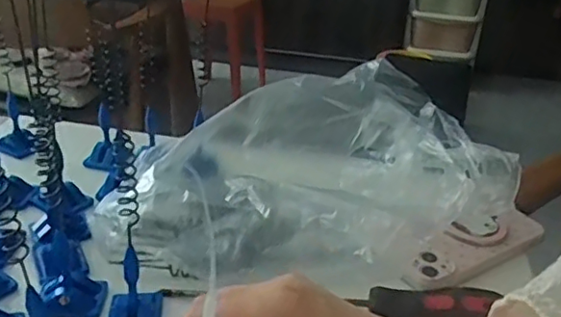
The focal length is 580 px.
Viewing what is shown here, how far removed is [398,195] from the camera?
476 millimetres

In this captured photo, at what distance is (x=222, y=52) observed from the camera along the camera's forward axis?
2611mm

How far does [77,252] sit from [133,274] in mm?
92

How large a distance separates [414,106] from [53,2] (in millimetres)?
1429

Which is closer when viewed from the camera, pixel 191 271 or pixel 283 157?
pixel 191 271

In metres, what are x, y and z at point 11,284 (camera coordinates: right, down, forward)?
(-0.189, 0.088, 0.416)

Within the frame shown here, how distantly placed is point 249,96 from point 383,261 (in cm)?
17.5

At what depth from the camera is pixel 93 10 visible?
1.85 meters

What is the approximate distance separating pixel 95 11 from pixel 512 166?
5.509 ft

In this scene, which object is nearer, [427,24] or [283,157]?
[283,157]

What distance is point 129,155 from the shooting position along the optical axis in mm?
568

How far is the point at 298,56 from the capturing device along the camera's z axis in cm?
279.8

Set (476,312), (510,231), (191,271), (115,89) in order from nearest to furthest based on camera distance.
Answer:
(476,312), (191,271), (510,231), (115,89)

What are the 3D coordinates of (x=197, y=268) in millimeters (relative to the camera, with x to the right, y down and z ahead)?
(-59, 79, 423)

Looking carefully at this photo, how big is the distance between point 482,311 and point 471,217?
0.364ft

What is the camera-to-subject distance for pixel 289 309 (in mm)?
273

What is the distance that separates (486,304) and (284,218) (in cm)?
15.1

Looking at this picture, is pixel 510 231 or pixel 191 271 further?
pixel 510 231

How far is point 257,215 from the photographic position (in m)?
0.39

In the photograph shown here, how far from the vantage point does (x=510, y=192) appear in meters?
0.45

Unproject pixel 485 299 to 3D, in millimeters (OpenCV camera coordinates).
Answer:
(135, 92, 381)

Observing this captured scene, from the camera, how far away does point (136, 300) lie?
387mm

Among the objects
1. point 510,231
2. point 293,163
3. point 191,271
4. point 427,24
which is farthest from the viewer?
point 427,24
